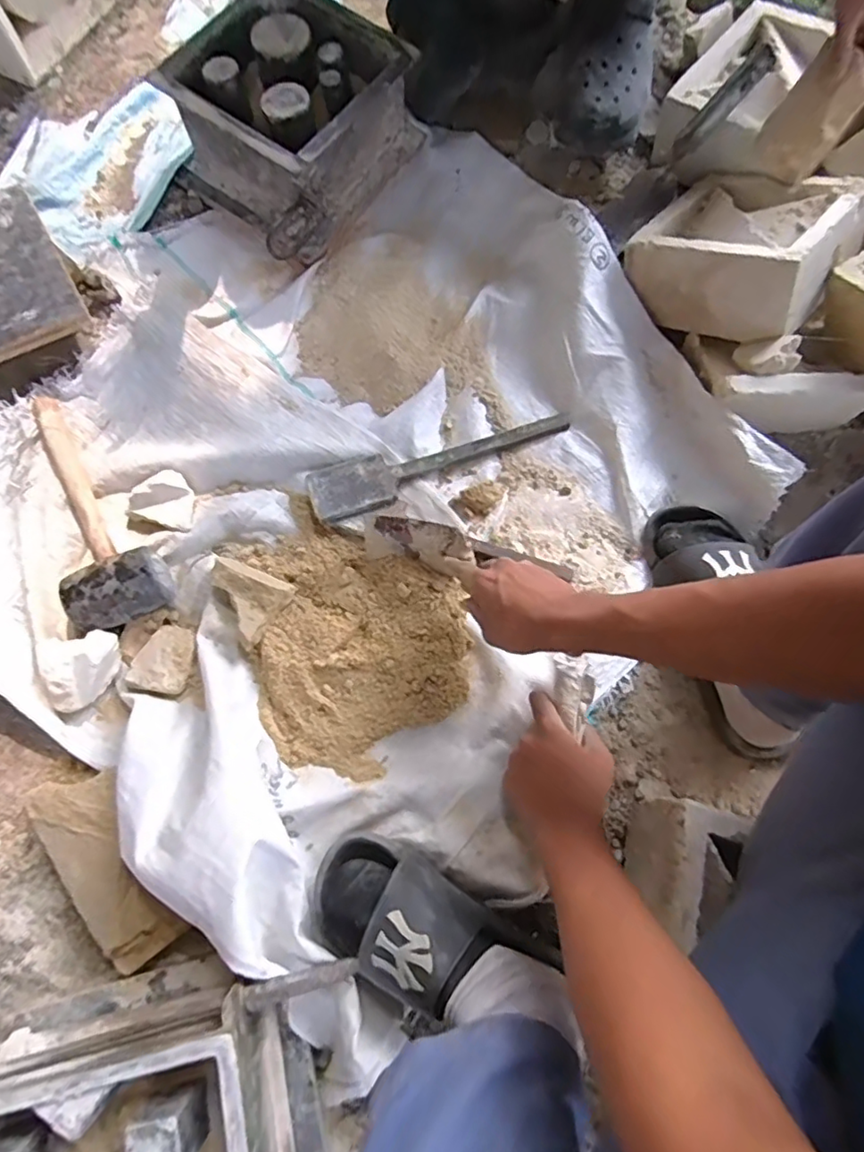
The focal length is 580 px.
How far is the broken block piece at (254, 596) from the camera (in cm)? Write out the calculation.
Edge pixels: (214, 560), (295, 595)
Real span ≈ 9.5 cm
Span in the image = √((295 − 214)² + (595 − 560)²) = 88 px
Distance from the camera = focal length × real span ÷ span in the image = 580 × 9.5 ÷ 88 = 62.6 cm
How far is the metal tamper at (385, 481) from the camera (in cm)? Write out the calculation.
Edge pixels: (310, 502), (567, 416)
Real span ≈ 31.9 cm
Span in the image = √((567 − 310)² + (502 − 416)²) = 271 px
Distance from the camera = focal length × real span ÷ span in the image = 580 × 31.9 ÷ 271 = 68.3 cm
